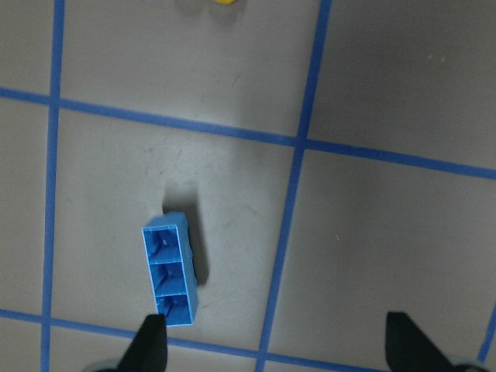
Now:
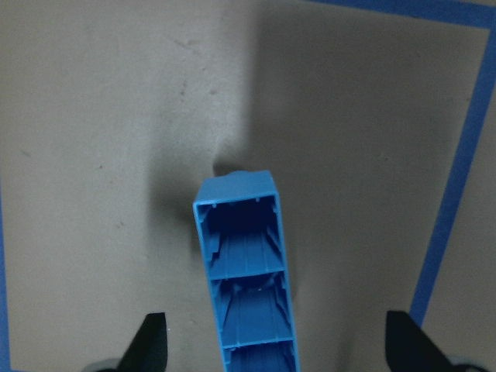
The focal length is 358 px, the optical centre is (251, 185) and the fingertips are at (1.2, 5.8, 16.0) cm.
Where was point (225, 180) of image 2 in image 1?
[163, 217]
